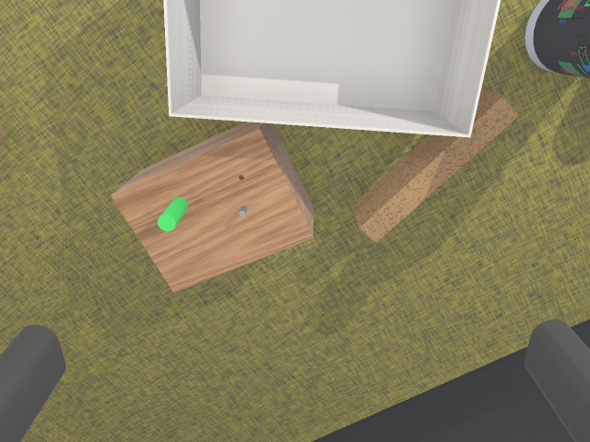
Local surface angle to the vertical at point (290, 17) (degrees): 90
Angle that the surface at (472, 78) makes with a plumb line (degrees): 0
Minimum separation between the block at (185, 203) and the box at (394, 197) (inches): 1.6
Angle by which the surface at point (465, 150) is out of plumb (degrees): 90
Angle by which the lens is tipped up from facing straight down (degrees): 23
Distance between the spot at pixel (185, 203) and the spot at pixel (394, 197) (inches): 6.8
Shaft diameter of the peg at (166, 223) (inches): 0.5
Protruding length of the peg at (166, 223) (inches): 1.4
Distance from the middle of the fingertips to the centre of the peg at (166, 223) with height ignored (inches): 4.9
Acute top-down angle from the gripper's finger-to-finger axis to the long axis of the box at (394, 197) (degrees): 47
